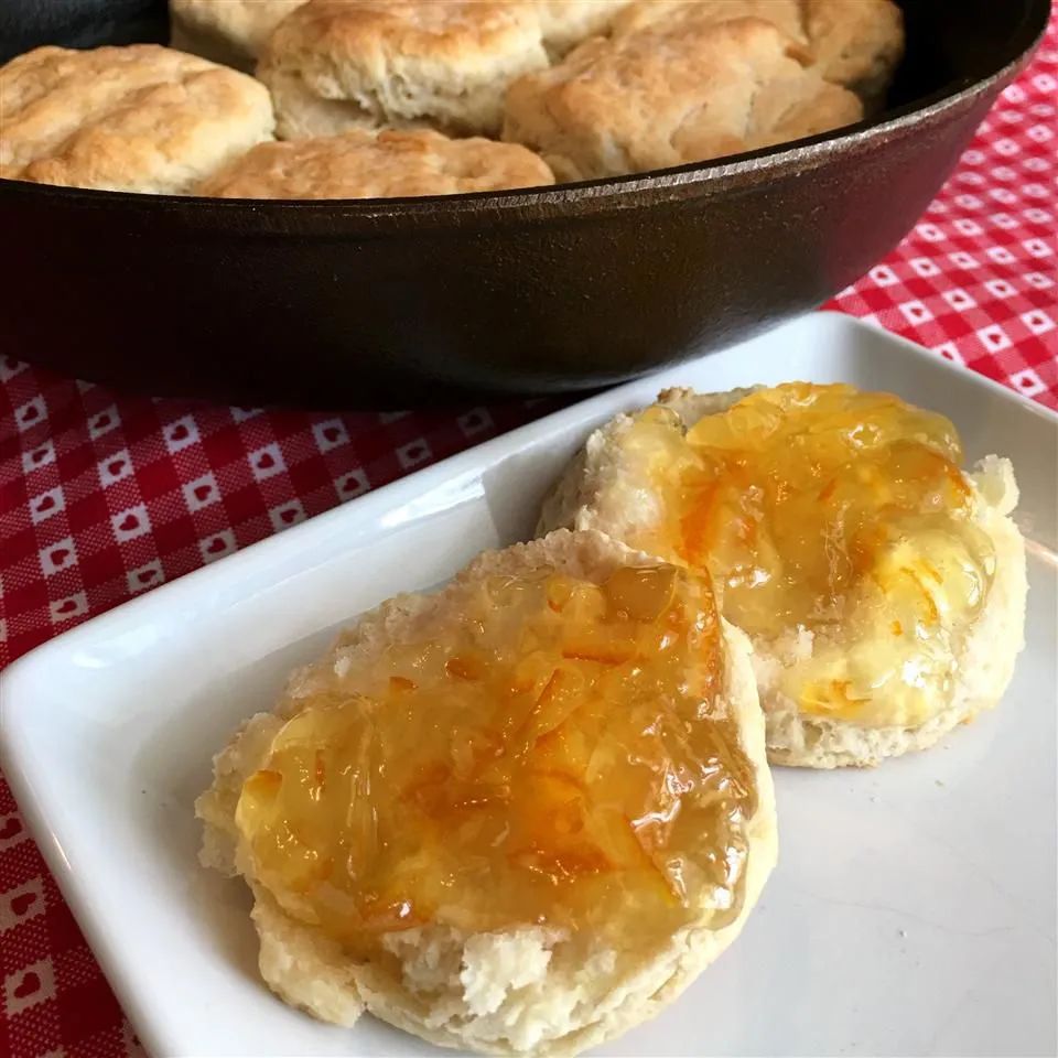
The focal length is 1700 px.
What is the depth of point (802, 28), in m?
0.33
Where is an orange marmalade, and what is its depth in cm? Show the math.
Position in the image: (514, 767)
Edges: (240, 829), (730, 719)
Apparent span = sqrt((730 - 240)**2 + (829 - 719)**2) = 502 px
Real span ~ 6.6 cm
Depth = focal length * real span / apparent span = 1700 * 6.6 / 502 = 22.4 cm
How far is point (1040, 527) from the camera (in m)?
0.29
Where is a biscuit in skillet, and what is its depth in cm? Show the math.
Position in the image: (377, 165)
Edges: (198, 185), (542, 162)
Apparent span = sqrt((542 - 198)**2 + (185 - 162)**2) = 345 px
Real span ~ 5.8 cm
Depth = focal length * real span / apparent span = 1700 * 5.8 / 345 = 28.6 cm
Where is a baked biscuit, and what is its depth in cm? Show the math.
Position in the image: (824, 556)
Edges: (619, 417), (1010, 678)
Apparent span = sqrt((1010 - 619)**2 + (678 - 417)**2) = 470 px
Real span ~ 7.2 cm
Depth = focal length * real span / apparent span = 1700 * 7.2 / 470 = 26.0 cm
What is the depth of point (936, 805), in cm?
25.5
